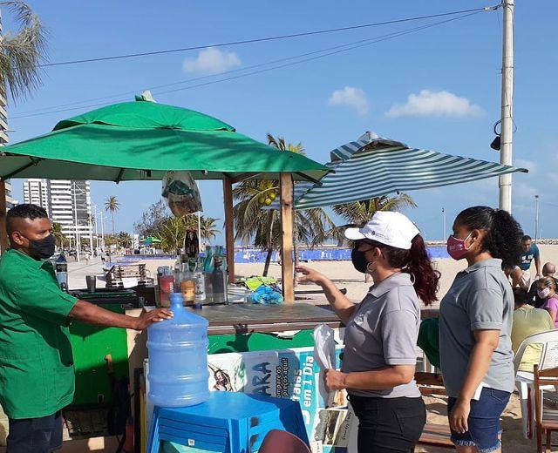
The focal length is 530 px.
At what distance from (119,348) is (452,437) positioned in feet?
9.17

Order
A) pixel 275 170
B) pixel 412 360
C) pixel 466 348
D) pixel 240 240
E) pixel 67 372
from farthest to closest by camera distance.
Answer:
pixel 240 240, pixel 275 170, pixel 67 372, pixel 466 348, pixel 412 360

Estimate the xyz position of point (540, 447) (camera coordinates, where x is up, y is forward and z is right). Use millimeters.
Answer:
(-1732, 4133, 2047)

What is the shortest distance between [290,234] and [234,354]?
135 cm

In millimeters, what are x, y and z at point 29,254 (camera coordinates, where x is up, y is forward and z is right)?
(-166, 3090, -1464)

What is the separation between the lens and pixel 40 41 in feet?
60.7

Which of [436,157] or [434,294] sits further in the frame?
[436,157]

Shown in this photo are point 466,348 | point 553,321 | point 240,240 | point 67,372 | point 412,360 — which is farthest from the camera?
point 240,240

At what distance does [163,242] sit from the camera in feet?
177

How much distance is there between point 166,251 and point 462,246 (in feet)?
188

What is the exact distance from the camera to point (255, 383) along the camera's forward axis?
11.7 ft

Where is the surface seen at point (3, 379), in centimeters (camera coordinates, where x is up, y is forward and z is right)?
(-87, 299, -156)

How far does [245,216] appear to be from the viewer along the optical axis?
2709 cm

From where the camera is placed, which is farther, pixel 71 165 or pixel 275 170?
pixel 71 165

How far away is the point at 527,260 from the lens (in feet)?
32.6

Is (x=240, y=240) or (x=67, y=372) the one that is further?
(x=240, y=240)

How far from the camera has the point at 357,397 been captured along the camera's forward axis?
245 cm

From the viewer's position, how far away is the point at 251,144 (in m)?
4.59

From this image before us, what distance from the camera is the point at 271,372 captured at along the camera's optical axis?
3.62 m

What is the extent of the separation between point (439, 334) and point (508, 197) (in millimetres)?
5380

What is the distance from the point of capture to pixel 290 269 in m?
4.56

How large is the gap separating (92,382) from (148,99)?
275cm

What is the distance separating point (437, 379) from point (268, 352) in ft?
4.01
